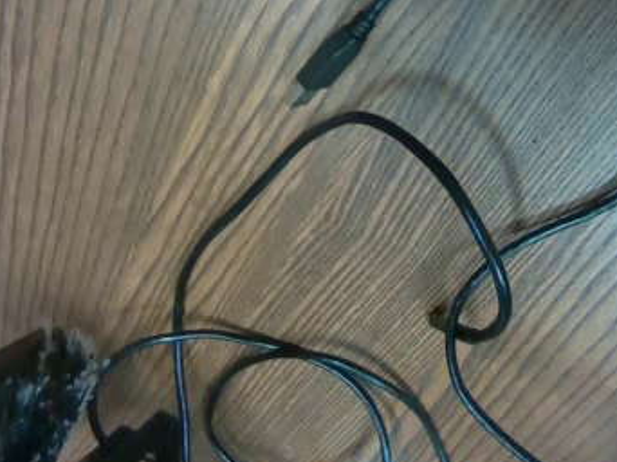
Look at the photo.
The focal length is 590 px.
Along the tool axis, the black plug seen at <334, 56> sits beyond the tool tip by 15.4 cm.
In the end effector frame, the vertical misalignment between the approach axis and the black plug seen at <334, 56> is 0.7 cm up.
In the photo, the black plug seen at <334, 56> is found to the left of the gripper.
